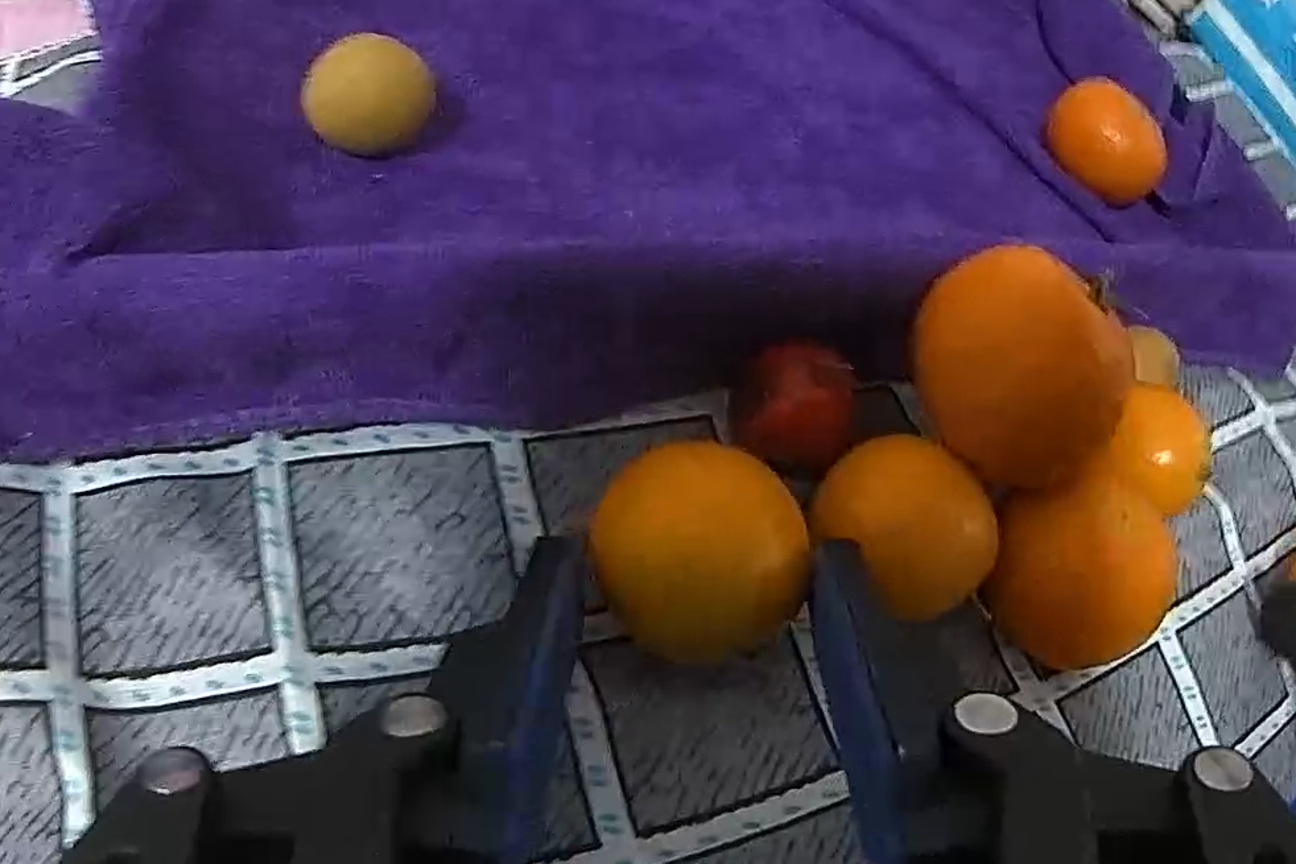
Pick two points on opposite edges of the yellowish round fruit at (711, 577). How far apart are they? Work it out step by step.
Physical size ~ 3.3 cm
Edges: (663, 446), (739, 653)
Apparent size = sqrt((739 - 663)**2 + (653 - 446)**2) = 221 px
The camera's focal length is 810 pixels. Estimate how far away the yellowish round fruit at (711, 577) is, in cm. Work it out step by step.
Distance = focal length * physical size / apparent size = 810 * 3.3 / 221 = 12.1 cm
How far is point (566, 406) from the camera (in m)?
0.141
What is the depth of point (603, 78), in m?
0.201
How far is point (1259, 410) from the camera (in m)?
0.204
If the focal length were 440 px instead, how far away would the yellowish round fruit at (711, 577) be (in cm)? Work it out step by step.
Distance = focal length * physical size / apparent size = 440 * 3.3 / 221 = 6.6 cm
